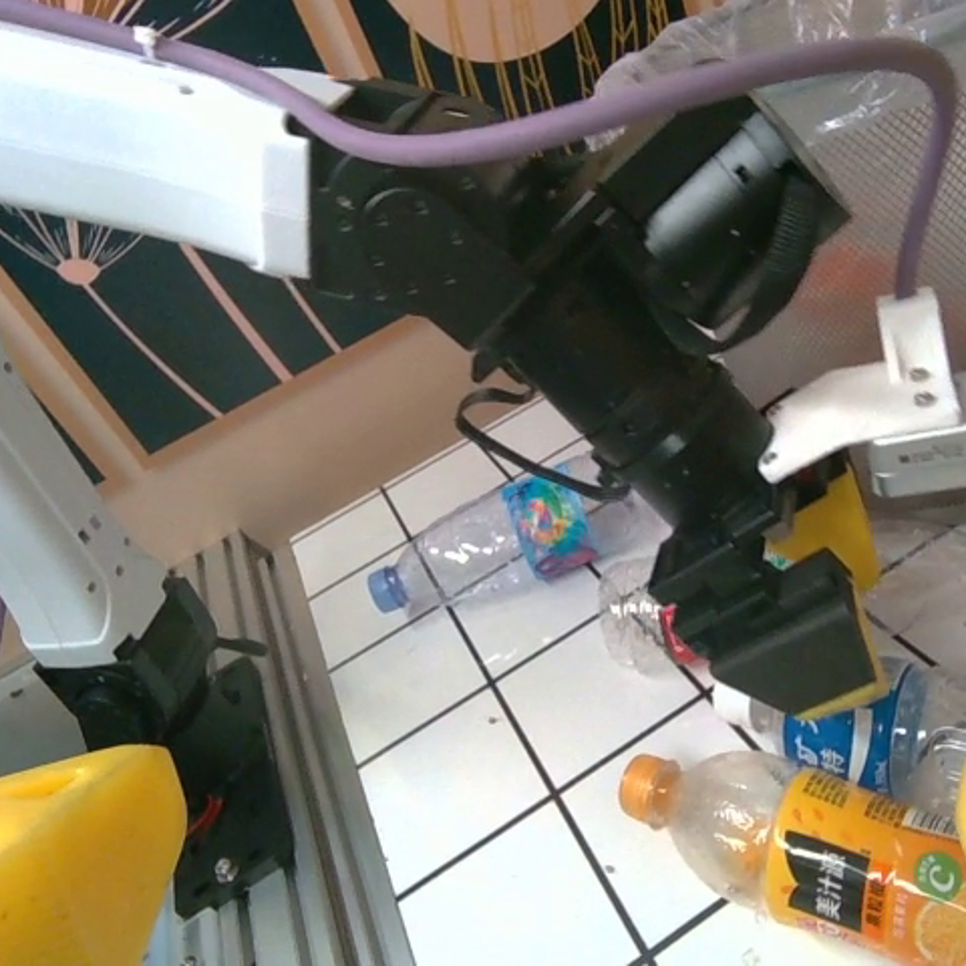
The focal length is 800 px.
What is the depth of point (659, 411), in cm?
27.6
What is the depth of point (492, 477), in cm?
70.2
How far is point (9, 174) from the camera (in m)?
0.26
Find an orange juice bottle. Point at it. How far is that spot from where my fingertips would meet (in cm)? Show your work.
Where the fingertips would meet: pixel (568, 784), depth ≈ 9.3 cm
Orange juice bottle: pixel (858, 866), depth ≈ 28.9 cm
Ahead = object depth − fingertip depth = 28.9 − 9.3 = 19.6 cm
Right of the fingertips ≈ 11.1 cm
Down from the fingertips ≈ 10.3 cm
Total distance = √(ahead² + right² + down²) = √(19.6² + 11.1² + 10.3²) = 24.8 cm
